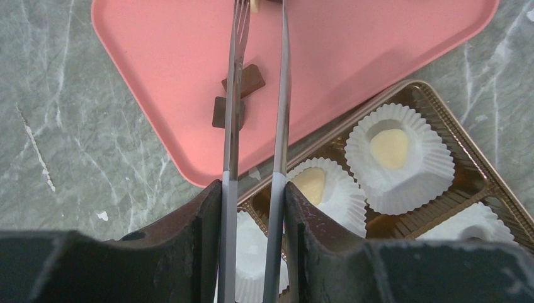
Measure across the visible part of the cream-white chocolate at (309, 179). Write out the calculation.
True size ≈ 2.6 cm
Edge pixels: (302, 171), (322, 193)
Apparent size = √((322 - 302)² + (193 - 171)²) = 30 px
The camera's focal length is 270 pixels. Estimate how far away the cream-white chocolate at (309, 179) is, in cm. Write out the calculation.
Depth = focal length × true size / apparent size = 270 × 2.6 / 30 = 23.4 cm
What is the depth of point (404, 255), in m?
0.033
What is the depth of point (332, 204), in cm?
23.7
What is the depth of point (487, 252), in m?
0.033
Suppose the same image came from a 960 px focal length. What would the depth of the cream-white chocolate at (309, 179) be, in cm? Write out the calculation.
Depth = focal length × true size / apparent size = 960 × 2.6 / 30 = 83.2 cm
